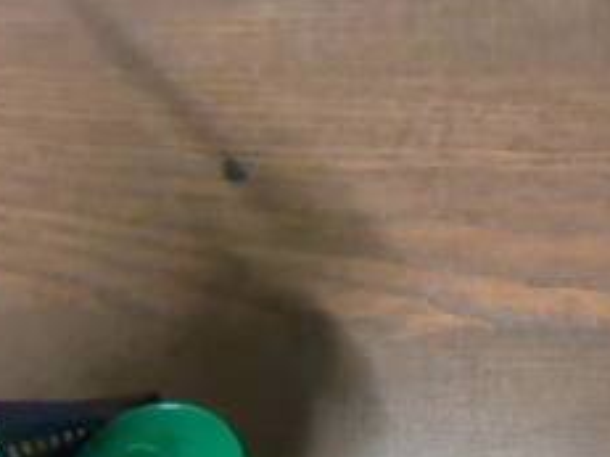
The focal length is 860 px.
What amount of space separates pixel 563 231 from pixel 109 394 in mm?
243

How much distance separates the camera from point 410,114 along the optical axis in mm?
440

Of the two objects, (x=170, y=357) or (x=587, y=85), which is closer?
(x=587, y=85)

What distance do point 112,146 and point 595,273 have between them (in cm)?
26.6

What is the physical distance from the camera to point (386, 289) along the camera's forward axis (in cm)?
42.3

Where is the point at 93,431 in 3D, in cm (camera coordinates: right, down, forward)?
(-8.0, 8.0, 35.6)

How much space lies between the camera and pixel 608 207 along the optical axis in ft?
1.288

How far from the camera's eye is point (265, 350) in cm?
43.8

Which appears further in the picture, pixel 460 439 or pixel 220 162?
pixel 220 162

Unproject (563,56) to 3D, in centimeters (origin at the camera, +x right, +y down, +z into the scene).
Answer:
(12.9, -8.7, 41.8)

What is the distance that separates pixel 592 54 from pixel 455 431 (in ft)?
0.649

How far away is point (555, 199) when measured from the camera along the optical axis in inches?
15.86

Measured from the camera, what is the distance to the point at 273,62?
47.4cm

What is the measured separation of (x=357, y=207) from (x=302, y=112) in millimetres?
61

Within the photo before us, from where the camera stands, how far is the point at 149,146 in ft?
1.602

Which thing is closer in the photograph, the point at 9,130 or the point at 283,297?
the point at 283,297

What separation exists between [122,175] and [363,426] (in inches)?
7.42

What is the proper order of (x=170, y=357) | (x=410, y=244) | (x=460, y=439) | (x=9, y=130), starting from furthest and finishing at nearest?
(x=9, y=130) > (x=170, y=357) > (x=410, y=244) > (x=460, y=439)

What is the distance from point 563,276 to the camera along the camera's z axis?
393 millimetres

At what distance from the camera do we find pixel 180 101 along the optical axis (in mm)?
488

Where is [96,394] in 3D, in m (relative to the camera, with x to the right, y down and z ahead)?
(-0.102, 0.085, 0.465)

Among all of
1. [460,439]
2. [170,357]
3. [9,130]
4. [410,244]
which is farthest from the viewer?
[9,130]

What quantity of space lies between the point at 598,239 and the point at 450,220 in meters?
0.073
